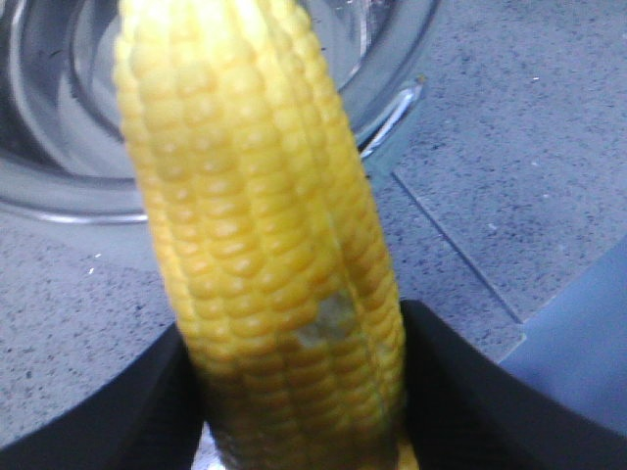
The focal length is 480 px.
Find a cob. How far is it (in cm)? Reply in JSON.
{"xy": [272, 255], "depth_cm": 8.1}
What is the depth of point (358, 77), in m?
0.16
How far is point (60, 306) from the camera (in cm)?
27.5
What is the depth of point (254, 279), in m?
0.08
